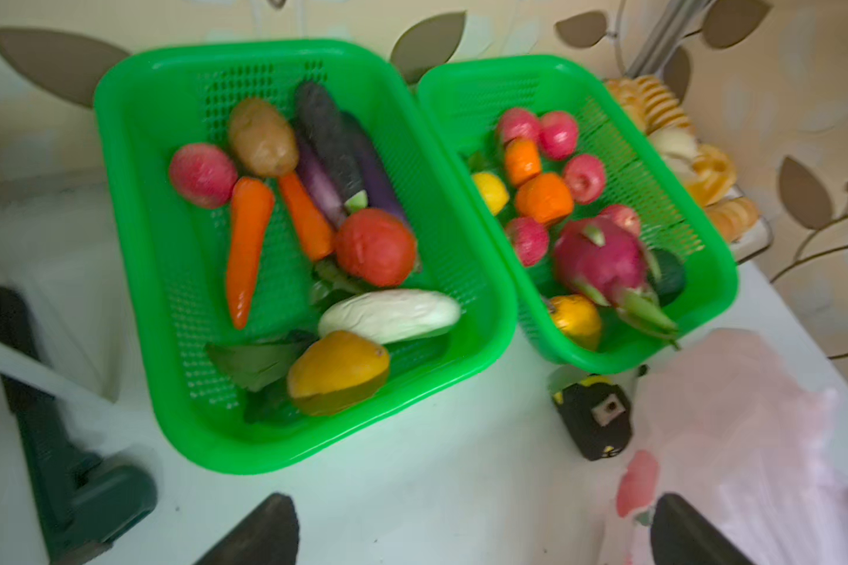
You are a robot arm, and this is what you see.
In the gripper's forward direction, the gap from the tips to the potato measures 34.0 cm.
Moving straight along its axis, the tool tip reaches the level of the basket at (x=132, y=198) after 23.6 cm.
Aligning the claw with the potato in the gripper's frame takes 20.1 cm left and 4.5 cm up.
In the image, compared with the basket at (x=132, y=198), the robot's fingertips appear lower.
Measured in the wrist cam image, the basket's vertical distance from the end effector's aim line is 1.5 cm up.
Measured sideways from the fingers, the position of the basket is 25.6 cm left.
